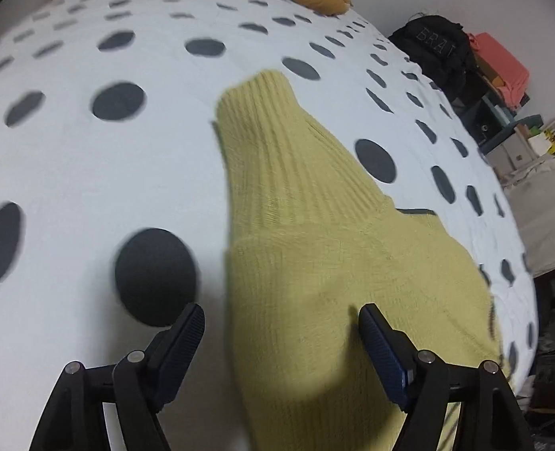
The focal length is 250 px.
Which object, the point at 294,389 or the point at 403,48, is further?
the point at 403,48

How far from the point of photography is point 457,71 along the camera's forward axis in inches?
34.13

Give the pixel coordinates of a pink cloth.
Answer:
[502, 64]

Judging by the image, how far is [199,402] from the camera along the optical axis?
0.111 m

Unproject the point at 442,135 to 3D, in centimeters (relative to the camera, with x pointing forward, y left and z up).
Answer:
(42.4, -35.8, 20.4)

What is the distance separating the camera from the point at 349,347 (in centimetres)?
10.4

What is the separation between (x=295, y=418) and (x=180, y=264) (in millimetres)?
110

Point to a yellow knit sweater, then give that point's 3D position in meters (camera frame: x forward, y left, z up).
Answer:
[325,259], at (0.128, -0.026, -0.018)

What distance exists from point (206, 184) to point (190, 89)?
12.2 centimetres

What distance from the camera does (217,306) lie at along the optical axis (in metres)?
0.141

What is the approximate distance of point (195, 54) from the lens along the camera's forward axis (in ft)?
0.815

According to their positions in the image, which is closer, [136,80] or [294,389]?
[294,389]

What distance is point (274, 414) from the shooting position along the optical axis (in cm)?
9.3

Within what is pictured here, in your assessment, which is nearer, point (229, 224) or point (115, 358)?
point (115, 358)

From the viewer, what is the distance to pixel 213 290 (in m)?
0.145

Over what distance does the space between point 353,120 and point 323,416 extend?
302 millimetres

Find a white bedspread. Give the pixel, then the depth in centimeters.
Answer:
(86, 181), 13.9 centimeters

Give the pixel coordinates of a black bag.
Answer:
(437, 48)

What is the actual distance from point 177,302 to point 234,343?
42 millimetres

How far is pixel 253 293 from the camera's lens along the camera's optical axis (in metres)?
0.125

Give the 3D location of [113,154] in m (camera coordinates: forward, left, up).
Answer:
(0.155, 0.129, 0.057)
